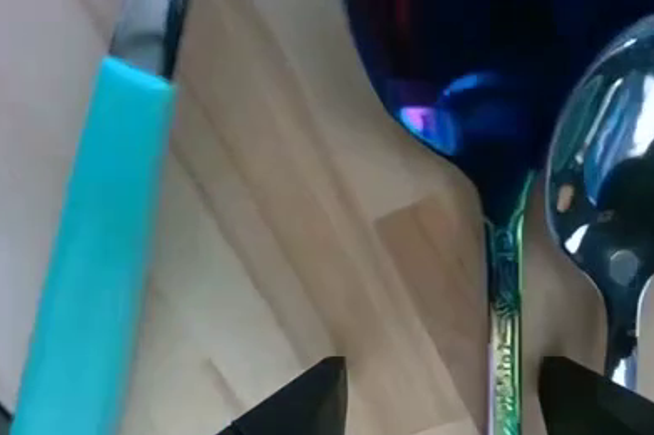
Query: To switch this shot from landscape to portrait, suppose you rotate it a quarter turn to the left, counterclockwise. Would the iridescent purple spoon at x=497, y=296 then sit above or below the plain silver spoon at x=636, y=146?
Result: Below
Query: Which direction, left or right from the camera's perspective, does the plain silver spoon at x=636, y=146 travel if someone pushes it directly toward the iridescent purple spoon at x=497, y=296?
Result: Left
Query: If pixel rows were numbered from the bottom of the photo upward, which of the plain silver spoon at x=636, y=146 or the iridescent purple spoon at x=497, y=296 would sit on a lower-numbered row?
Result: The iridescent purple spoon
